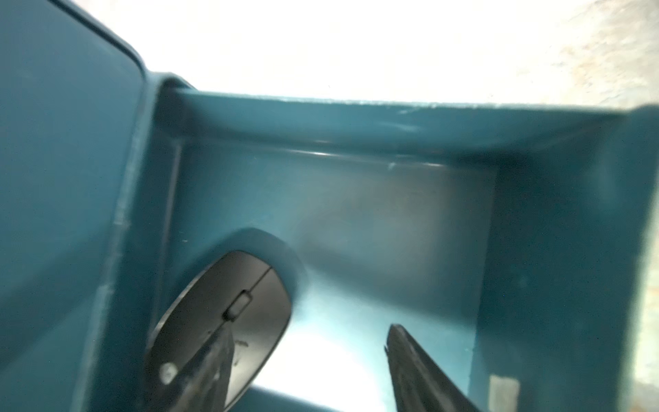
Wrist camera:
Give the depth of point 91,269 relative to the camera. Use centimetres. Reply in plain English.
From the viewpoint of this photo, point 91,269 is 9.1 cm away.
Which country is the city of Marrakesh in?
Morocco
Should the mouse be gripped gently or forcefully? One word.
gently
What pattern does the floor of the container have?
none, it's plain
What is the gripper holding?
nothing
